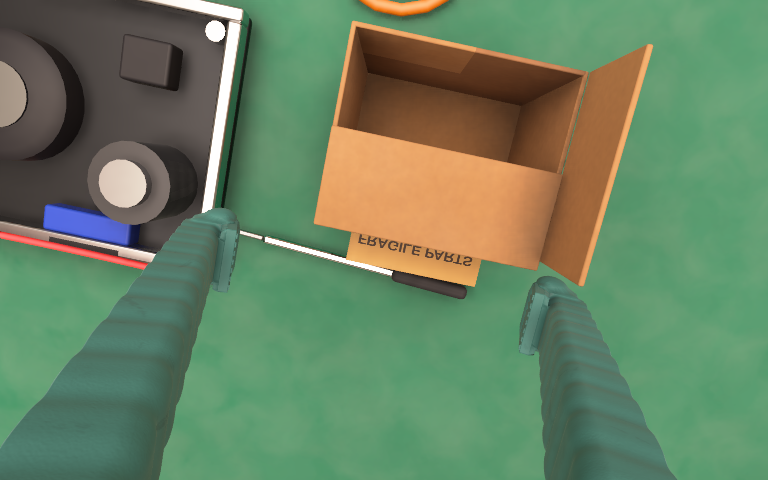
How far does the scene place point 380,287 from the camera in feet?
1.36

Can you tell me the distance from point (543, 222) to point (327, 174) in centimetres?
13.3

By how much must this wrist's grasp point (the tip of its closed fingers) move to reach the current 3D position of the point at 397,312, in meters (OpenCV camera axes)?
(0.014, 0.043, 0.117)

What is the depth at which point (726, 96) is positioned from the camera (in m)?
0.38

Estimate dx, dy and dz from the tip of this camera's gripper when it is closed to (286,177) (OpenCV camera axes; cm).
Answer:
(-8.5, -8.0, 10.0)

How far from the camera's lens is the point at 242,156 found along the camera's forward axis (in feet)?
1.31

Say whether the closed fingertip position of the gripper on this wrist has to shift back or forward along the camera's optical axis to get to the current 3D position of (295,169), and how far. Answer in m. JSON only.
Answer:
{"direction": "forward", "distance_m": 0.098}

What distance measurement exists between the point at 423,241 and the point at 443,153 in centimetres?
5.4

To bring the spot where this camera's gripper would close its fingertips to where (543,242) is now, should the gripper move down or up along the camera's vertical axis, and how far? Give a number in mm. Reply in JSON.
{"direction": "up", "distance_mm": 23}

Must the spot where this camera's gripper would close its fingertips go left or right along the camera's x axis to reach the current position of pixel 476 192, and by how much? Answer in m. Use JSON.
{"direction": "right", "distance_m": 0.057}

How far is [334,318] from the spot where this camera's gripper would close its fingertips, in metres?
0.14

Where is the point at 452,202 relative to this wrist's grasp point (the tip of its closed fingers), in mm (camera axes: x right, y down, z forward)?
(43, -47, -32)

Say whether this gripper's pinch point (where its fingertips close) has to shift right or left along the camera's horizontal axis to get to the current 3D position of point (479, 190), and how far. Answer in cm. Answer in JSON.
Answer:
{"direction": "right", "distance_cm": 5.8}

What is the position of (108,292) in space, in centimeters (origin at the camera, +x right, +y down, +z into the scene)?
(-25.8, 4.9, 42.2)

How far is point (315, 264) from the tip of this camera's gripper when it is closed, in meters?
0.13

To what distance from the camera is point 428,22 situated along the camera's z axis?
1.244 feet

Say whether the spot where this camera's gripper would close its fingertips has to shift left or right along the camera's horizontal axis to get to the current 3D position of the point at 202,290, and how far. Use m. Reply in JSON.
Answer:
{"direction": "left", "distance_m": 0.068}

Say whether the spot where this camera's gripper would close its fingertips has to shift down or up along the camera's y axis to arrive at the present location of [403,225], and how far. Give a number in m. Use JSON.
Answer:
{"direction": "up", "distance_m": 0.033}

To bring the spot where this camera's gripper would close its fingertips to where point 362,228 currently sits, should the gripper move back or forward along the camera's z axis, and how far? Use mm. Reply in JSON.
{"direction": "back", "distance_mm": 29}

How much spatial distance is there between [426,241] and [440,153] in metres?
0.05
